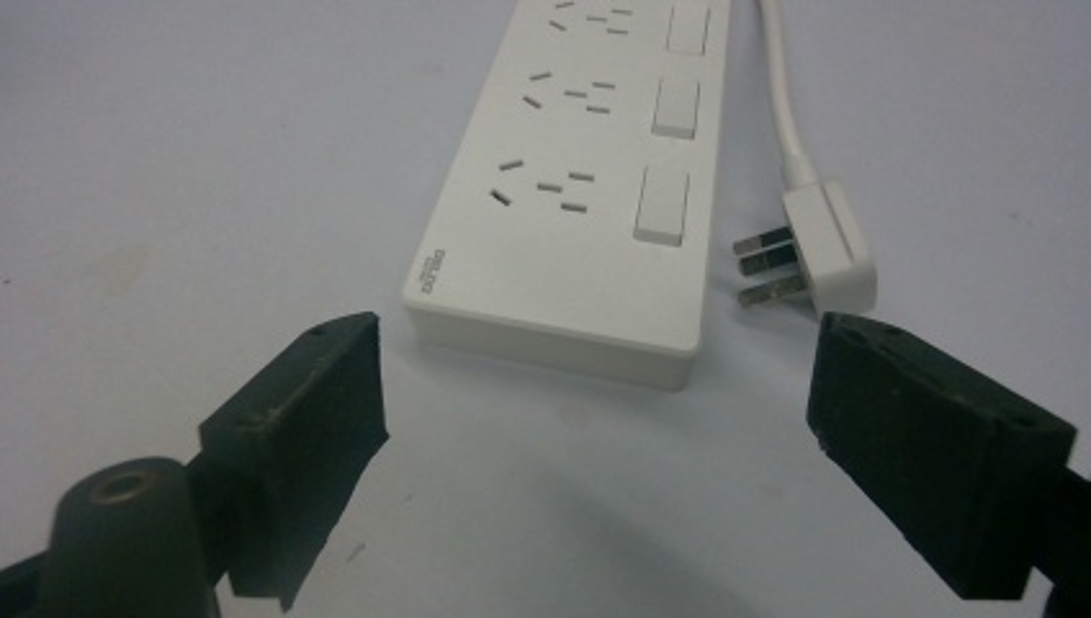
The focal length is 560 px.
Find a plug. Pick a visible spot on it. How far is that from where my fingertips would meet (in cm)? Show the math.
Where the fingertips would meet: at (588, 340), depth ~ 11.2 cm
Plug: at (819, 245), depth ~ 15.6 cm
Ahead = object depth - fingertip depth = 15.6 - 11.2 = 4.4 cm
Right of the fingertips ~ 6.8 cm
Down from the fingertips ~ -2.4 cm
Total distance = sqrt(ahead**2 + right**2 + down**2) = sqrt(4.4**2 + 6.8**2 + (-2.4)**2) = 8.4 cm
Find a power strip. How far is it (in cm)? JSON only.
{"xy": [554, 281], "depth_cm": 16.2}
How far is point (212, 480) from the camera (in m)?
0.064
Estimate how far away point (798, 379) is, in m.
0.171
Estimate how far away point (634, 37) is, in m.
0.213
